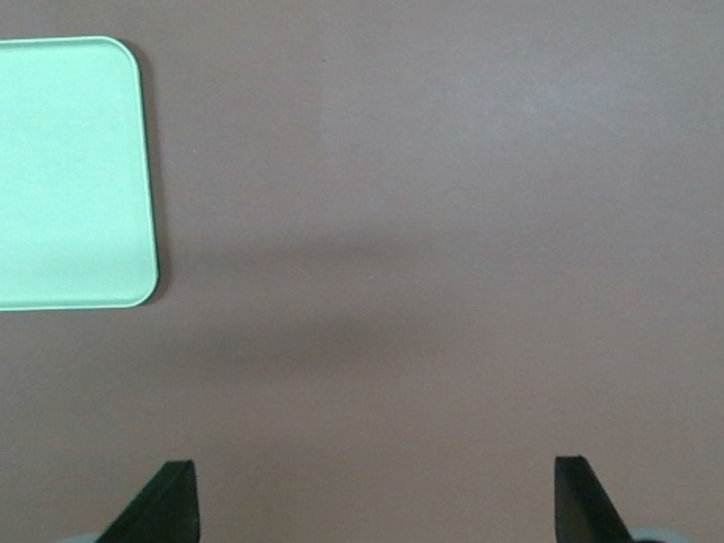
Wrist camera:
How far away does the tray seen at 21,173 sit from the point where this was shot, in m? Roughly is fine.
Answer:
0.63 m.
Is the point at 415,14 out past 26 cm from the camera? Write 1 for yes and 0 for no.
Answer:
1
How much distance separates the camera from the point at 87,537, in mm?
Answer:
707 mm.
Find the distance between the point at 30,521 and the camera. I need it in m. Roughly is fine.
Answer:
0.71 m.
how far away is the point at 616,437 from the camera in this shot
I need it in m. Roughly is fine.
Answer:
0.61 m.
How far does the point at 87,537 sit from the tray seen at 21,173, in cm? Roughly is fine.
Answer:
40 cm.
